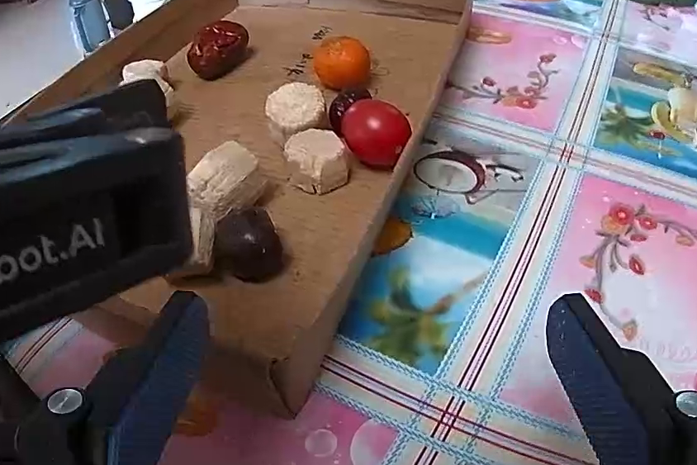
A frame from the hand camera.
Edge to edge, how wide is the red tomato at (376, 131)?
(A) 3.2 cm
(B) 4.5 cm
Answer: (A)
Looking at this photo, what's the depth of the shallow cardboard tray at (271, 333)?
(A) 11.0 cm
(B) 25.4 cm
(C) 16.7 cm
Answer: (C)
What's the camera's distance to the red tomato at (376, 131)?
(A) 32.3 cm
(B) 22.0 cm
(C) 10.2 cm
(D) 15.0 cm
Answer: (B)
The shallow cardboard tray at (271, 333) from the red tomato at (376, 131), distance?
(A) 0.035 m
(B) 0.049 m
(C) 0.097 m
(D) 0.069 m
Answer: (C)
